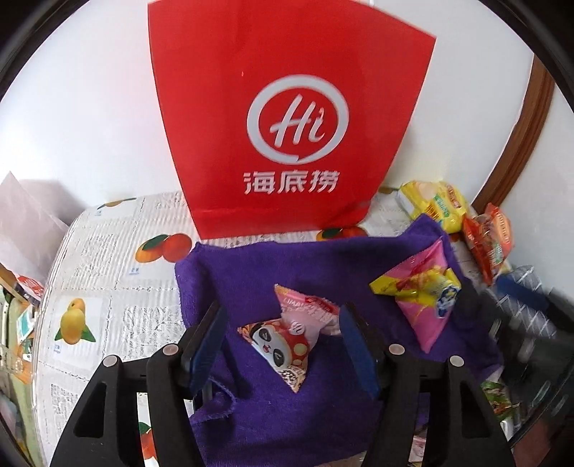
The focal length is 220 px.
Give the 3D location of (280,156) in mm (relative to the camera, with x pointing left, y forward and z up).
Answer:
(1, 184, 83)

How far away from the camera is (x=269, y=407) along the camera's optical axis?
157 millimetres

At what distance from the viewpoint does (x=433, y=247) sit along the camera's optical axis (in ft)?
0.678

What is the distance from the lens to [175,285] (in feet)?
0.753

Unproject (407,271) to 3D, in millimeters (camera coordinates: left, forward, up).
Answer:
(-139, 217, -24)

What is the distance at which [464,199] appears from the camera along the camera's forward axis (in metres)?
0.320

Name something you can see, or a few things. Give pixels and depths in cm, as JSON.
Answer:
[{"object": "pink-and-yellow packet", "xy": [423, 298], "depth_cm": 19.2}, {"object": "crinkly panda packet", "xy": [283, 345], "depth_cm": 14.9}]

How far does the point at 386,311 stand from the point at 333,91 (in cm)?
22.2

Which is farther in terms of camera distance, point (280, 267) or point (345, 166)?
point (280, 267)

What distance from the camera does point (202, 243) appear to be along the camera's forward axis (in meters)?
0.272

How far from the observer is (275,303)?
0.720 feet

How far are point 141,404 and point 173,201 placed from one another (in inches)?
11.29

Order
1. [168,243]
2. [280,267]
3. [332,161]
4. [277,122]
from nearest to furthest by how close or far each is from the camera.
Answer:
1. [277,122]
2. [332,161]
3. [280,267]
4. [168,243]

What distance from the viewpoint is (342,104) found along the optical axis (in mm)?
144

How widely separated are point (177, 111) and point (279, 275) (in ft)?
0.605

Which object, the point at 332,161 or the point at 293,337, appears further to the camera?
the point at 332,161

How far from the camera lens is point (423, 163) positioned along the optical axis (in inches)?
13.60

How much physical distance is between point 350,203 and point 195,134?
185 millimetres
